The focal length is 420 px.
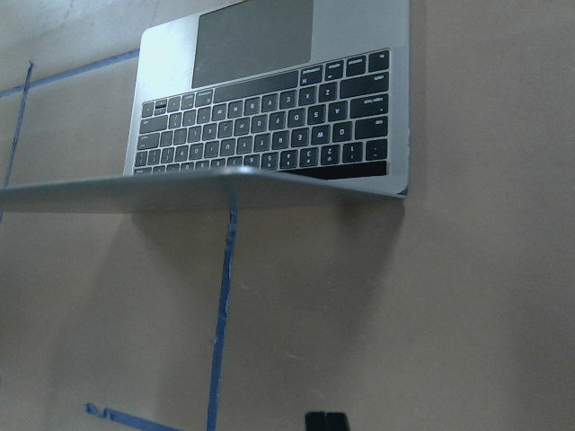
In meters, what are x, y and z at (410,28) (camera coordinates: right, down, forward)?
(0.097, -0.149, 0.331)

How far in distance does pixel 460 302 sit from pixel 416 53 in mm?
191

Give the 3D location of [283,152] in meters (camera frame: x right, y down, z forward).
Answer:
(-0.004, -0.053, 0.357)

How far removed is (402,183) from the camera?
0.991 ft

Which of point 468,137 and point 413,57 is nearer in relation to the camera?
point 468,137

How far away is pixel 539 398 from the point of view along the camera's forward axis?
24.5 centimetres

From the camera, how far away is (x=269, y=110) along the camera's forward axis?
374 millimetres

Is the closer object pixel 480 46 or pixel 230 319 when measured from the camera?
pixel 480 46

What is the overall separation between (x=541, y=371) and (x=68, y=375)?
440 millimetres

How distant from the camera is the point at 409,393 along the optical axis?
0.917 feet

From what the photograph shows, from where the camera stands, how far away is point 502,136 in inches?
11.17

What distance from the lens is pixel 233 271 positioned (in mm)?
368

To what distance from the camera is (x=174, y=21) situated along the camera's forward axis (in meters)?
0.46

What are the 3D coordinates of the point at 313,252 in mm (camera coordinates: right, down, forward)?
(20, 31, 335)

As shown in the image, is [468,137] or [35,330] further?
[35,330]

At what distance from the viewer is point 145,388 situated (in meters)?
0.39

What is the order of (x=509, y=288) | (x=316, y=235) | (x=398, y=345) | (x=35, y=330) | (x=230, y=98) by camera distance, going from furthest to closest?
1. (x=35, y=330)
2. (x=230, y=98)
3. (x=316, y=235)
4. (x=398, y=345)
5. (x=509, y=288)

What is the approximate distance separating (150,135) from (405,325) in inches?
12.59

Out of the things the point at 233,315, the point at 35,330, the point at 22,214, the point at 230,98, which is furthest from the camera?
the point at 22,214

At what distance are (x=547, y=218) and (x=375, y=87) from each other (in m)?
0.15

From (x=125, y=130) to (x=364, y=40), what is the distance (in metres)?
0.29

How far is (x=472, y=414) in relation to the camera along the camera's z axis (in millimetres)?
260

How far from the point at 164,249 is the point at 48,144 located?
27.4cm
